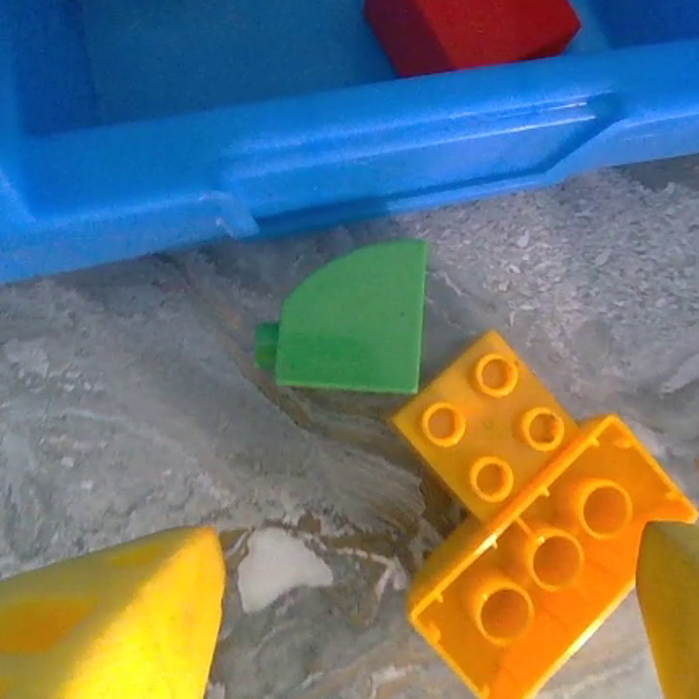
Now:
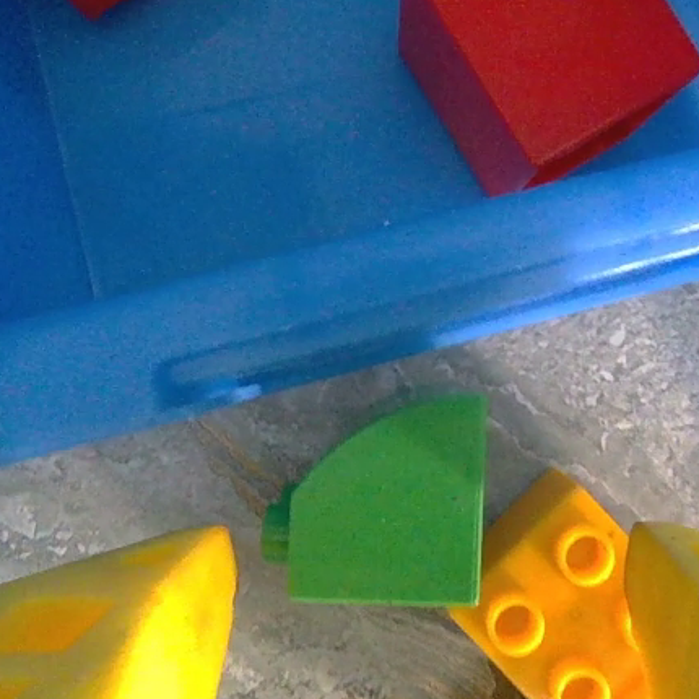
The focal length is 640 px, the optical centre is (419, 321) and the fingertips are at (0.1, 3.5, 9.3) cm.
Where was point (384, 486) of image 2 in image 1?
[349, 298]
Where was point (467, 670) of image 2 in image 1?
[403, 494]
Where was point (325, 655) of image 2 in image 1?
[288, 480]
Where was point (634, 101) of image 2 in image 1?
[530, 43]
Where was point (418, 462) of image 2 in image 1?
[374, 281]
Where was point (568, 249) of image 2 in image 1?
[486, 109]
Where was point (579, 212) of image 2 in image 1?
[493, 85]
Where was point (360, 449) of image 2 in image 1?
[331, 272]
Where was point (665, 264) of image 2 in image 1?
[552, 154]
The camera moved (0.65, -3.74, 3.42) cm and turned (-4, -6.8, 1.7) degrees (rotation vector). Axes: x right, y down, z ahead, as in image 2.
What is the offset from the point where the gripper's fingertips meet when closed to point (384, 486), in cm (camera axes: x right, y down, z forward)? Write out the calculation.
In image 1: (349, 298)
Lens distortion: small
Without the rotation = (349, 298) rotated by (4, 6.8, -1.7) degrees = (424, 254)
Disparity in y = 254 - 486 = -232 px
Pixels from centre = 254 - 321 = -67 px
Depth = (focal length × move down - pixels from centre × move ahead) / disparity = (640 × (-3.74) - (-67) × 3.42) / (-232) = (-2393.6 - (-229.14)) / (-232) = -2164.46 / (-232) = 9.3 cm
Right of the camera = (x - centre x) × depth / focal length = (384 - 419) × 9.3 / 640 = -0.5 cm
Down from the camera = (y - centre y) × depth / focal length = (486 - 321) × 9.3 / 640 = 2.4 cm
From the fingertips = (right, down, depth) - fingertips = (-0.5, 2.4, 9.3) - (0.1, 3.5, 9.3) = (-0.6, -1.1, 0.0) cm
Between the fingers? yes
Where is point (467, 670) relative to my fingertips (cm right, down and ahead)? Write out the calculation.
In image 1: (403, 494)
Lens distortion: small
Without the rotation = (403, 494) rotated by (4, 6.8, -1.7) degrees = (483, 447)
Disparity in y = 447 - 670 = -223 px
Pixels from centre = 447 - 321 = 126 px
Depth = (focal length × move down - pixels from centre × move ahead) / disparity = (640 × (-3.74) - 126 × 3.42) / (-223) = (-2393.6 - 430.92) / (-223) = -2824.52 / (-223) = 12.7 cm
Right of the camera = (x - centre x) × depth / focal length = (467 - 419) × 12.7 / 640 = 1.0 cm
Down from the camera = (y - centre y) × depth / focal length = (670 - 321) × 12.7 / 640 = 6.9 cm
From the fingertips = (right, down, depth) - fingertips = (1.0, 6.9, 12.7) - (0.1, 3.5, 9.3) = (0.9, 3.4, 3.4) cm
Between the fingers? no
